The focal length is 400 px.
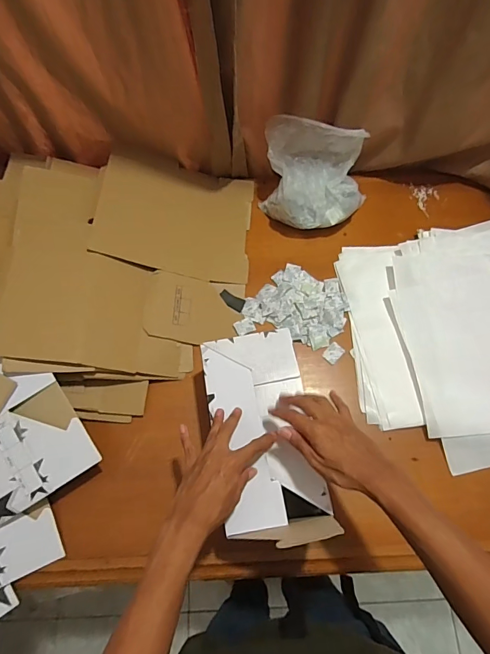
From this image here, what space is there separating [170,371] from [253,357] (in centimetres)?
19.1

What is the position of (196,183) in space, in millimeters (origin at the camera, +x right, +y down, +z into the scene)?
(-109, -321, 892)

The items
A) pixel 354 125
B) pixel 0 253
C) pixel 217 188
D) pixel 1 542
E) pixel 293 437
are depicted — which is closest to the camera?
pixel 293 437

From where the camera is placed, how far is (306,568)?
0.628 m

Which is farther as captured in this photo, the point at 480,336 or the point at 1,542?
the point at 480,336

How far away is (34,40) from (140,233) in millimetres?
331

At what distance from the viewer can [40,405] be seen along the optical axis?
639 mm

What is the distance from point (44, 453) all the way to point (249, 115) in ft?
2.344

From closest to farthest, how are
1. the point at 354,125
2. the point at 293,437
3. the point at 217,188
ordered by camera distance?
the point at 293,437 → the point at 354,125 → the point at 217,188

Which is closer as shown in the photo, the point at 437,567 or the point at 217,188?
the point at 437,567

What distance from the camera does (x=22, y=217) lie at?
727mm

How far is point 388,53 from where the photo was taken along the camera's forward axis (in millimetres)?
659

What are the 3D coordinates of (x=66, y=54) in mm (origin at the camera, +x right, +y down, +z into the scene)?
(-279, -425, 625)

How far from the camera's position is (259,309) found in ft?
2.582

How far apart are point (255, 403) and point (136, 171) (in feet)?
1.844

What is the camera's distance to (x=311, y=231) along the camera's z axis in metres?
0.860

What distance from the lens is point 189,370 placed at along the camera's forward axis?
749 mm

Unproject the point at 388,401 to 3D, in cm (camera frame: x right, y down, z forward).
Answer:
(25.4, 13.2, 70.6)

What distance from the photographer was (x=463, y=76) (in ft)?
2.225

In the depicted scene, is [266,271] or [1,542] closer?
[1,542]

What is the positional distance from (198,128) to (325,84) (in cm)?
24.4

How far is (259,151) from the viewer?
0.874 meters

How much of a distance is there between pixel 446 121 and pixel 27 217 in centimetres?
81.1
